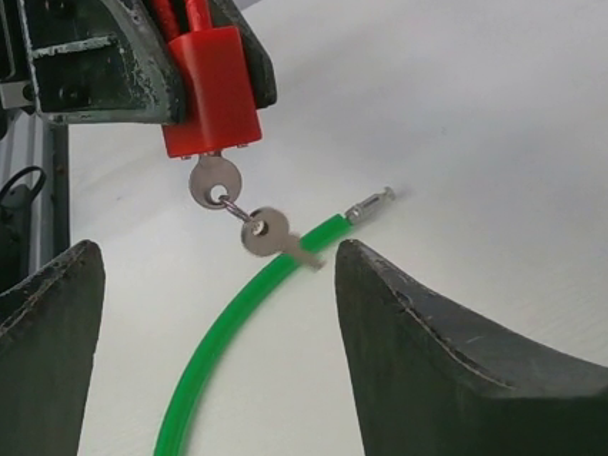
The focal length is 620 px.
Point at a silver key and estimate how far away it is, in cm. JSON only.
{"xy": [216, 175], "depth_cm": 17.1}
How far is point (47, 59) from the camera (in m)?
0.205
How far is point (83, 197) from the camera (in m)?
0.556
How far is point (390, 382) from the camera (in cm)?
9.9
